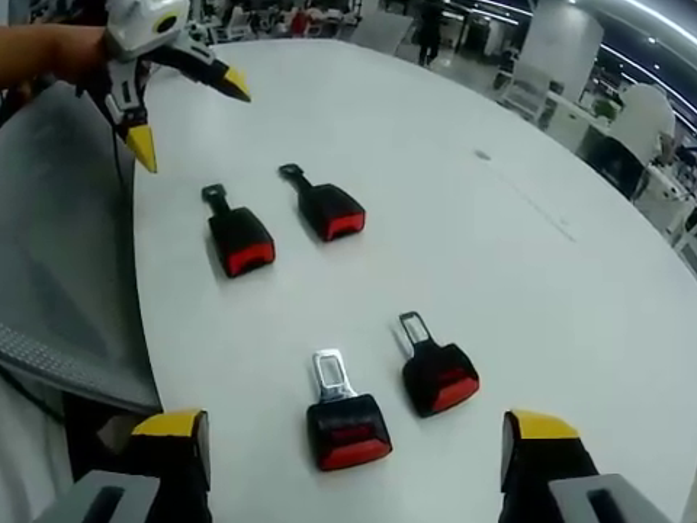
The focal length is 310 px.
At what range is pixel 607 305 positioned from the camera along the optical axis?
1.205 feet

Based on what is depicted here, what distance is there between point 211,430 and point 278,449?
5.1cm

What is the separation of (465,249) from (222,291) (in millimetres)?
290

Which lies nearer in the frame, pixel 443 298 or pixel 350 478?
pixel 350 478

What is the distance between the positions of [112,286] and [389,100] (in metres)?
0.727

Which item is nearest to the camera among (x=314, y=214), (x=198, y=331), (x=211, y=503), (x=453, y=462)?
(x=211, y=503)

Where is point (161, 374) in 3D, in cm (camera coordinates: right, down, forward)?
(-14.9, 8.7, 20.1)

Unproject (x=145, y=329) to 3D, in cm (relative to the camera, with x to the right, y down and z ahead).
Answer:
(-17.8, 5.6, 22.3)

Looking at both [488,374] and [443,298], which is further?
[443,298]

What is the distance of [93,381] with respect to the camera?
141 millimetres

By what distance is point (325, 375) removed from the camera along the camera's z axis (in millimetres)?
230

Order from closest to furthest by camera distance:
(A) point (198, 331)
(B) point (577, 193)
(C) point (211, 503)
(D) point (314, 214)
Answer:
(C) point (211, 503) < (A) point (198, 331) < (D) point (314, 214) < (B) point (577, 193)

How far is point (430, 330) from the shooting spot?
278 mm

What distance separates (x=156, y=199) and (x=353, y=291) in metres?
0.281

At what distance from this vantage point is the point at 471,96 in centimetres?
98.7

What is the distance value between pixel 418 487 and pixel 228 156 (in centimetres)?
47.5

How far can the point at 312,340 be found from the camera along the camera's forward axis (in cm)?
25.0

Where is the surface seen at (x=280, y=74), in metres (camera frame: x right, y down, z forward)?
(-0.201, -0.575, 0.803)

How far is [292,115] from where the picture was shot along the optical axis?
1.814 feet

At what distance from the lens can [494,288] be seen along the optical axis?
0.335 meters

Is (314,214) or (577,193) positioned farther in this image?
(577,193)

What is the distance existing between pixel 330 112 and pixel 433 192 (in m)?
0.294

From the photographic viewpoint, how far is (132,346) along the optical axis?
0.212 metres
